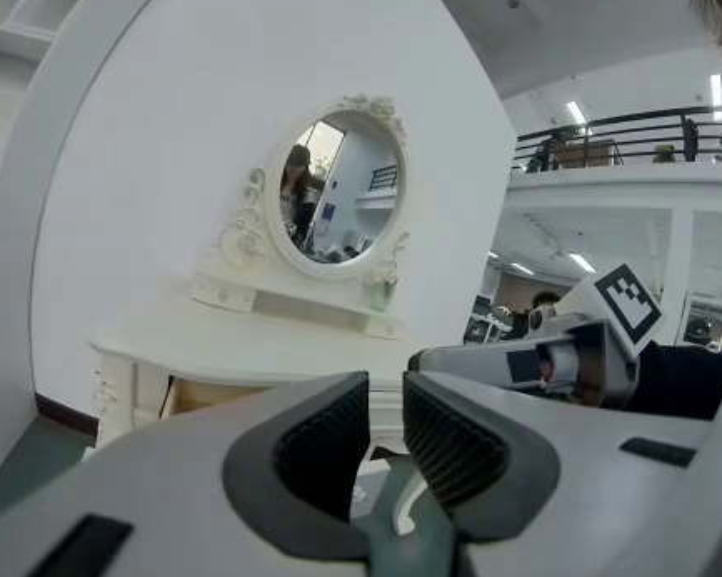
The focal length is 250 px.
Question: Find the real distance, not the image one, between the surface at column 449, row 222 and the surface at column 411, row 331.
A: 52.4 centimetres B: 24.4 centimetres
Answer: A: 52.4 centimetres

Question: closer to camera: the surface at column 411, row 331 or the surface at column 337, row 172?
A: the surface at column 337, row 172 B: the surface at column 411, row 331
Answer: A: the surface at column 337, row 172

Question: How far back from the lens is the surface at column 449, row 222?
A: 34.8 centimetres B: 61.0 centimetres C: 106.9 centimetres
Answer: C: 106.9 centimetres

